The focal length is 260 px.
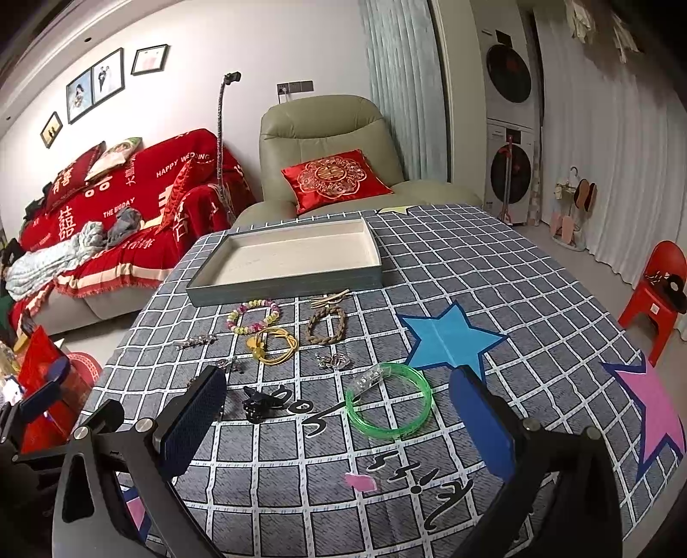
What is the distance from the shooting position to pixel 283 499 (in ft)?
0.49

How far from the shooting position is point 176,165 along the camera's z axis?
1309 mm

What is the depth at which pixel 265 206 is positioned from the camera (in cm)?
100.2

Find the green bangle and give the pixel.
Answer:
(389, 399)

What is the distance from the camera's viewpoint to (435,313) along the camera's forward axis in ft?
1.00

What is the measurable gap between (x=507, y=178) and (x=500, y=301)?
154.7 cm

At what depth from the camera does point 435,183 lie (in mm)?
1046

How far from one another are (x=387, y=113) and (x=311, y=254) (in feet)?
4.79

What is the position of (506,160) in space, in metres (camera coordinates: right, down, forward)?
(1.199, -0.933, 1.403)

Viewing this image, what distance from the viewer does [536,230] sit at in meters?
1.79

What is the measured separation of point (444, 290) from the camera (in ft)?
1.11

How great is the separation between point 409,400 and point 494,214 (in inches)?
77.74

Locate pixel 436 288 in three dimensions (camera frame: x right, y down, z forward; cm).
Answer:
(13.8, -0.7, 34.4)

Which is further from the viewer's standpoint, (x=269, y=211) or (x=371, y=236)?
(x=269, y=211)

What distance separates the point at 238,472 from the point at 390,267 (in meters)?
0.34

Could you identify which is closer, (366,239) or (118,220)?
(366,239)

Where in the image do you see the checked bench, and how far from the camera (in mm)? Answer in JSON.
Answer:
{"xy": [494, 275], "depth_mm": 353}

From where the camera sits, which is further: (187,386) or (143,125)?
(143,125)

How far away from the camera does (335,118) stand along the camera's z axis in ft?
4.08
